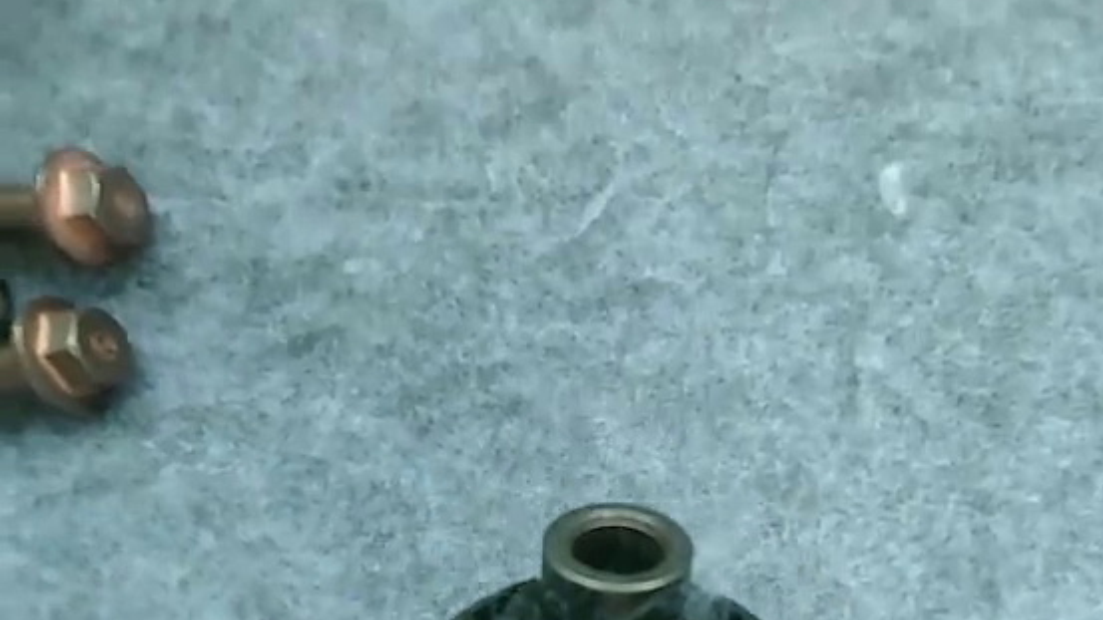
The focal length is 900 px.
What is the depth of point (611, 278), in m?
0.164
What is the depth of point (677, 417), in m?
0.164
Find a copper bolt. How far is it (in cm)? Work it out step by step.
Pixel: (86, 204)
Endpoints: (58, 249), (98, 157)
Span in the image = sqrt((98 - 58)^2 + (249 - 157)^2) = 100 px
True span ≈ 1.8 cm
Distance from the camera = focal length * true span / span in the image = 900 * 1.8 / 100 = 16.2 cm
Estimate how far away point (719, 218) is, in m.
0.164
